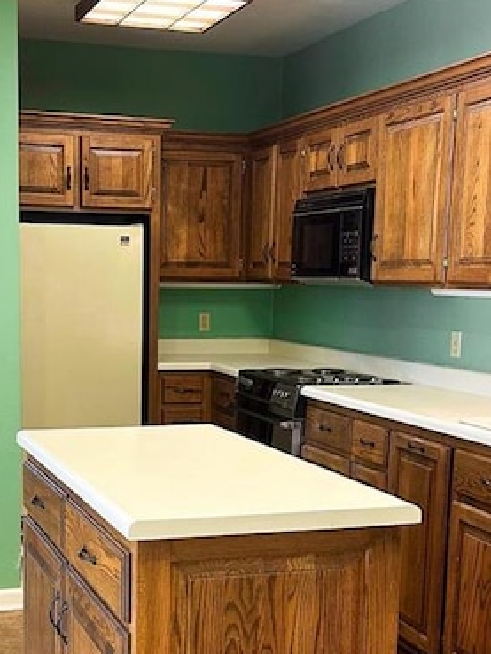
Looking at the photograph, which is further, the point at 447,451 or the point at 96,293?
the point at 96,293

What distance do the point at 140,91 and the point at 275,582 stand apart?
441 centimetres

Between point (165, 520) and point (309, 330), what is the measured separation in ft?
13.2

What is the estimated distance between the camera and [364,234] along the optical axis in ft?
15.4

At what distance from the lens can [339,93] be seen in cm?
570

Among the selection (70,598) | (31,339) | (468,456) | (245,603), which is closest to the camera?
(245,603)

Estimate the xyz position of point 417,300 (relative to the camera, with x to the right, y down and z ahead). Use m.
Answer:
(0.78, -0.11, 4.90)

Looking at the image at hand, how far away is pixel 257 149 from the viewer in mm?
5854

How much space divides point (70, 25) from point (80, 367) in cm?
184

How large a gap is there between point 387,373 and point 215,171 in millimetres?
1598

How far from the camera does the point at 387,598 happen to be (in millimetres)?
2202

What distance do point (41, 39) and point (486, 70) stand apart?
285 centimetres

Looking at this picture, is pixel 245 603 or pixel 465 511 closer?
pixel 245 603

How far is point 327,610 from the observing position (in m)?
2.15

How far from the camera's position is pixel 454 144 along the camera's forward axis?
13.3 feet

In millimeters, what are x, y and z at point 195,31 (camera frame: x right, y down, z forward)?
(-250, -1433, 5254)

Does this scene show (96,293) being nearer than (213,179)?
Yes

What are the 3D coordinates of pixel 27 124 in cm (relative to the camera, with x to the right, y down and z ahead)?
(-103, -95, 498)

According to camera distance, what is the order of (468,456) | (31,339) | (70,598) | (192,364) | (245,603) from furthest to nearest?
(192,364), (31,339), (468,456), (70,598), (245,603)

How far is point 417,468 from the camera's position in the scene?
370cm

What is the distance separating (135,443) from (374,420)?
139 centimetres

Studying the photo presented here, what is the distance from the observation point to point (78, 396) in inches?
195

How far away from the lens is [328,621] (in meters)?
2.16
